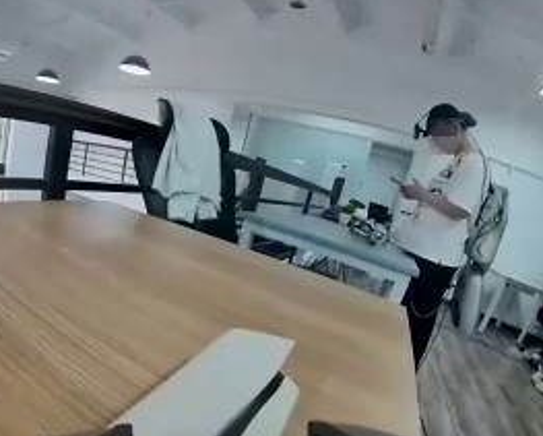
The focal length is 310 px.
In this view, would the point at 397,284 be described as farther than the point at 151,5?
No

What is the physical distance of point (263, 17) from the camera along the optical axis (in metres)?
4.50

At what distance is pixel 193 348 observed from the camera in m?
0.23

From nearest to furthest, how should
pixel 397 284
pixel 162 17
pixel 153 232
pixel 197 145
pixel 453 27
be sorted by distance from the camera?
pixel 153 232
pixel 197 145
pixel 397 284
pixel 453 27
pixel 162 17

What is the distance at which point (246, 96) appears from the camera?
4.82 m

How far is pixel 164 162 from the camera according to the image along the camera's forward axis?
2.875ft

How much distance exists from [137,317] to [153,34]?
6477mm

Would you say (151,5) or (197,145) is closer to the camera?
(197,145)

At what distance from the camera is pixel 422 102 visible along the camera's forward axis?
4.05m

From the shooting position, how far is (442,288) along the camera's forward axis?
147.7 centimetres

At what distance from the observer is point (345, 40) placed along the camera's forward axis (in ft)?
14.21

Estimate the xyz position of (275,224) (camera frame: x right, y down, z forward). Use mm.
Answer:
(19, 26, 1370)

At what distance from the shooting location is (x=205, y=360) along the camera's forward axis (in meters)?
0.22

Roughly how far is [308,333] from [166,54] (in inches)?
239.97

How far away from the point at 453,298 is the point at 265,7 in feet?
14.85

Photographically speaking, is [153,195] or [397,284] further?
[397,284]

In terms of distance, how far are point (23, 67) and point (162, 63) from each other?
2.62m

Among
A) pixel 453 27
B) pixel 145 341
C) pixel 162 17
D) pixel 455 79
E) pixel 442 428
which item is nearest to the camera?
pixel 145 341

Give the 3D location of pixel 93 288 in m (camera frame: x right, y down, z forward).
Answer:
(-0.182, 0.069, 0.282)

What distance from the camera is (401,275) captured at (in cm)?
116.9

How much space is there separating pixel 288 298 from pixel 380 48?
4.76m

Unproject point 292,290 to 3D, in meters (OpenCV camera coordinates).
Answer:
(0.032, 0.106, 0.457)

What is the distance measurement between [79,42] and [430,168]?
657.9cm
